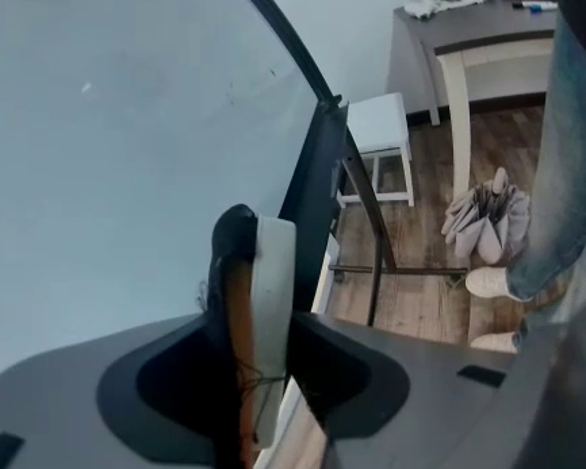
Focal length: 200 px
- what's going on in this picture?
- a gripper is holding a block with a white side next to a big pale board, with furniture and someone's legs on a wood-look floor off to the side.
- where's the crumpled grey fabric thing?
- it's on the floor next to the person's feet.
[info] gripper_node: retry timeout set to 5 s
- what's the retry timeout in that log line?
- 5 s
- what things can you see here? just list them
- gripper, eraser-like block, whiteboard, stool, table, person's legs
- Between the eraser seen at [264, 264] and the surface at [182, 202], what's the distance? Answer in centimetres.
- About 6 cm.
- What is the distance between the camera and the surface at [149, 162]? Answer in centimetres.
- I'd estimate 9 cm.
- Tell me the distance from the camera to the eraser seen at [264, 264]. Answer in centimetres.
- Close to 10 cm.
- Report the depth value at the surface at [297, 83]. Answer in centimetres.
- Estimated at 23 cm.
